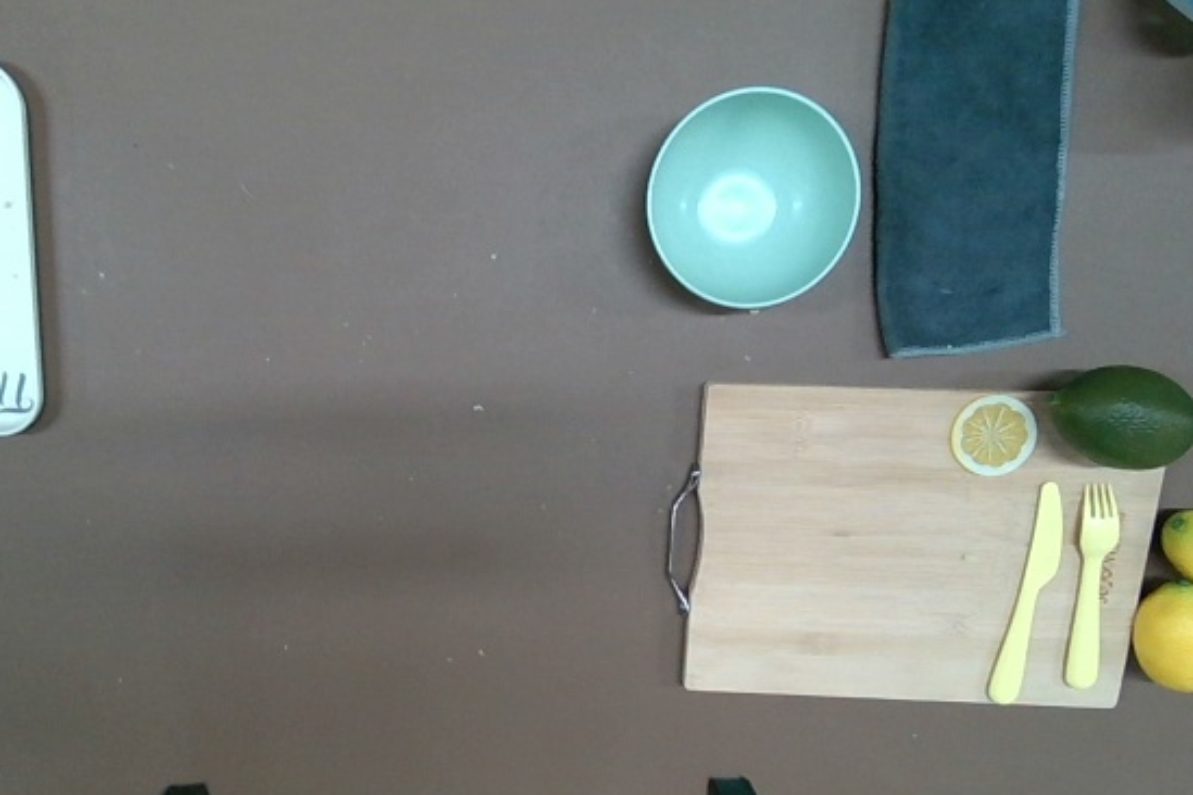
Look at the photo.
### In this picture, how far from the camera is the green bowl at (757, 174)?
56.4 centimetres

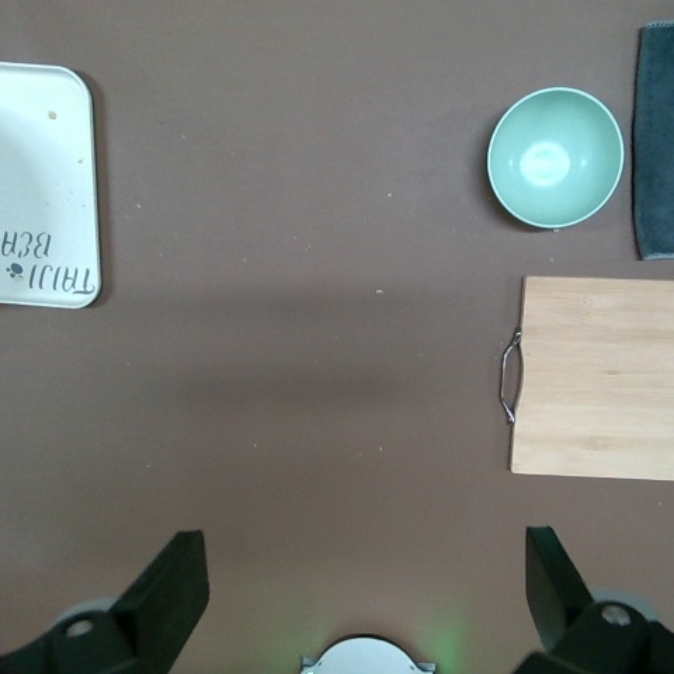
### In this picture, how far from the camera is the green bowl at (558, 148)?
57.3 centimetres

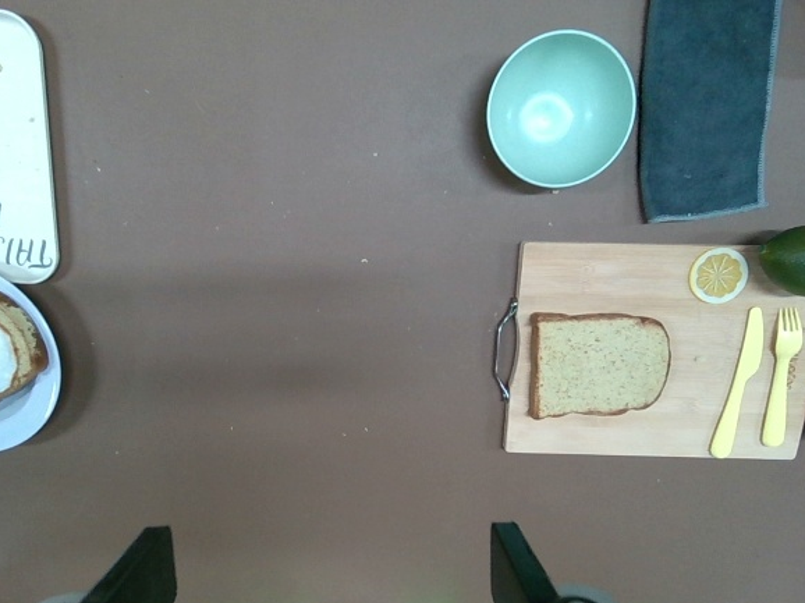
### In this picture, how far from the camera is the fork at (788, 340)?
56.4 centimetres

